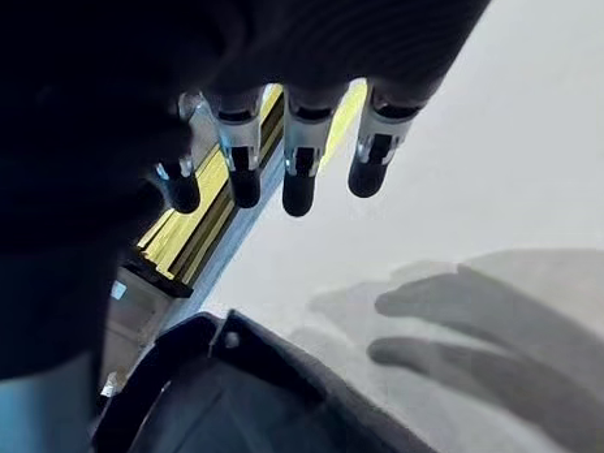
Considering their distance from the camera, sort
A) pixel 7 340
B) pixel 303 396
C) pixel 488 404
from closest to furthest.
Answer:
pixel 7 340 < pixel 303 396 < pixel 488 404

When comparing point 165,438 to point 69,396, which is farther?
point 165,438

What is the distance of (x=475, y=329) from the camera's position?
0.152 metres

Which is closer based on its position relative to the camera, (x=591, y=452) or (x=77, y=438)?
(x=77, y=438)

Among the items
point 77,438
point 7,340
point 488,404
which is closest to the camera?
point 7,340

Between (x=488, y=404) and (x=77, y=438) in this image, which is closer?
(x=77, y=438)

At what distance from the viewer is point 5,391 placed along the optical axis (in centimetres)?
6.3

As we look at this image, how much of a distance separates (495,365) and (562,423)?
0.025 meters

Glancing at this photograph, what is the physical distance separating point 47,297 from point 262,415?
0.063 m

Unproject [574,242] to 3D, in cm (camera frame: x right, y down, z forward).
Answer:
(8.9, 0.6, 15.0)

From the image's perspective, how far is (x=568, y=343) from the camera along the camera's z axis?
0.426 ft

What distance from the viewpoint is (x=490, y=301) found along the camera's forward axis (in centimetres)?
15.6

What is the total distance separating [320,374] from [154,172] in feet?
0.327

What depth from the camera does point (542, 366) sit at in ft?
0.425

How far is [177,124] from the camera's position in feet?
0.233

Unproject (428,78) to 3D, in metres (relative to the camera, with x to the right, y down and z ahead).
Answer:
(0.027, -0.032, 0.098)

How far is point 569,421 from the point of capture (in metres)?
0.115

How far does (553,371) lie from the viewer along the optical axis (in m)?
0.127

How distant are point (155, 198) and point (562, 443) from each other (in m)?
0.119

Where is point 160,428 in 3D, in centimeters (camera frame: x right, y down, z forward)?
(-4.1, 6.0, 11.2)

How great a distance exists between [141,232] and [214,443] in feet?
0.215

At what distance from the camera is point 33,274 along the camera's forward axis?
56mm

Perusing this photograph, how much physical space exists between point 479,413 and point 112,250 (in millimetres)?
121
